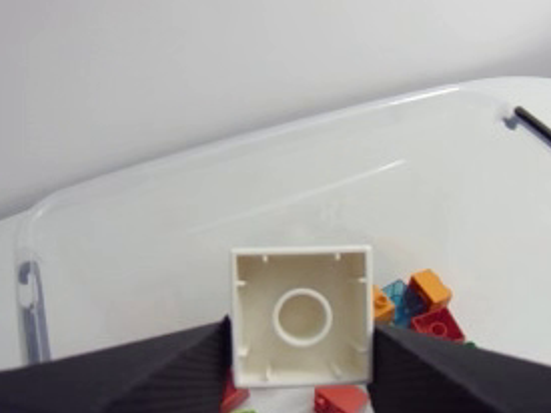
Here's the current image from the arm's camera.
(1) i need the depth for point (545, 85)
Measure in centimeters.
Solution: Roughly 64.3 centimeters.
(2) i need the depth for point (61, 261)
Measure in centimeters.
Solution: Roughly 20.4 centimeters.
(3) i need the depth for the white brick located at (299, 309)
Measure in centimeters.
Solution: Roughly 10.0 centimeters.
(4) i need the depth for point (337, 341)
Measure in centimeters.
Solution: Roughly 10.0 centimeters.
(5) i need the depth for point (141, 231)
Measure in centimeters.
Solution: Roughly 22.2 centimeters.
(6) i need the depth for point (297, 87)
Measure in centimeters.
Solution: Roughly 54.1 centimeters.
